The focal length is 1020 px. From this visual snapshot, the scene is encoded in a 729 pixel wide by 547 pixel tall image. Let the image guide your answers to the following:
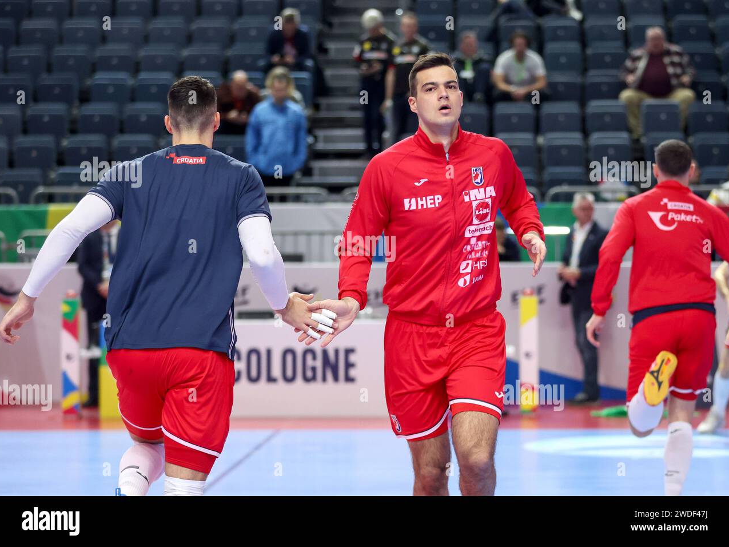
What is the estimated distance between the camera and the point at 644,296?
6027mm

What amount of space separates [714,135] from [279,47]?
245 inches

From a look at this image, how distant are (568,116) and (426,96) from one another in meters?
9.98

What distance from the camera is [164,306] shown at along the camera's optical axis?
4.09 meters

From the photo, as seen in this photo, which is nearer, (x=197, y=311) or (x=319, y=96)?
(x=197, y=311)

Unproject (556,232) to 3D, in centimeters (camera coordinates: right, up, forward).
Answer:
(225, 49, 1194)

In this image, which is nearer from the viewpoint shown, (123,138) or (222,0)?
(123,138)

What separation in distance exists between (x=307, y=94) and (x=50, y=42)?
4.98 metres

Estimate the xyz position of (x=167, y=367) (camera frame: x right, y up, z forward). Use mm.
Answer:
(-786, -375, 4055)

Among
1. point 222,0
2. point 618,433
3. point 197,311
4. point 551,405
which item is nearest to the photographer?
point 197,311

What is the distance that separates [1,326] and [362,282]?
1.57 metres

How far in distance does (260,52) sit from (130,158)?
313 cm

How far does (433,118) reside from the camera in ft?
15.4

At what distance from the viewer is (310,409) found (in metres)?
10.8

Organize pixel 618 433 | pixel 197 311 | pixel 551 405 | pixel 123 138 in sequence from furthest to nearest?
pixel 123 138 → pixel 551 405 → pixel 618 433 → pixel 197 311

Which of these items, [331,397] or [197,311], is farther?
[331,397]

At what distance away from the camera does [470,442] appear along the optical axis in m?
4.34

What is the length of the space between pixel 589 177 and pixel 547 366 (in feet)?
9.82

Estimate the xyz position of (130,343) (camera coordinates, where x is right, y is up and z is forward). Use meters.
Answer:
(-0.94, -0.28, 4.10)

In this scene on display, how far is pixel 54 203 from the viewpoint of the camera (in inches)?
514

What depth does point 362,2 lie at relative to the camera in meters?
18.2

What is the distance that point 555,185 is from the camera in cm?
1307

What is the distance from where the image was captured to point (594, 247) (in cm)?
1099
